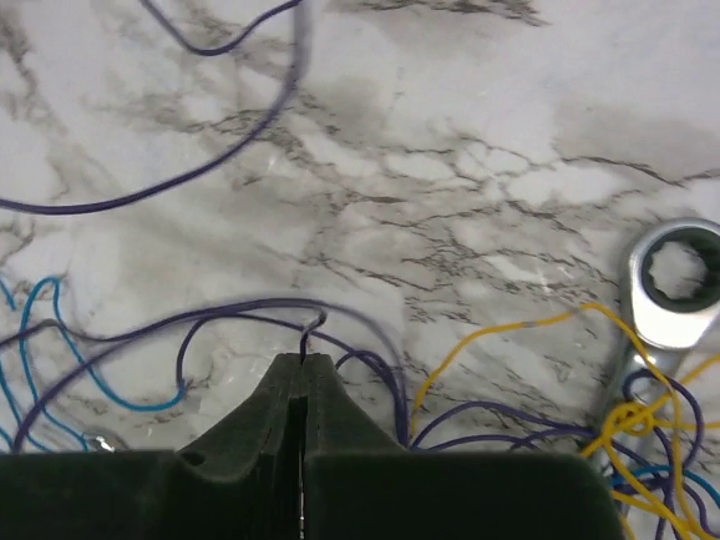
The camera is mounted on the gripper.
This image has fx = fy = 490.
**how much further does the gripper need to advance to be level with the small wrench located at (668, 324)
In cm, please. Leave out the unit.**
0.9

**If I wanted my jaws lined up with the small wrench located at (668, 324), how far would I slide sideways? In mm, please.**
right: 113

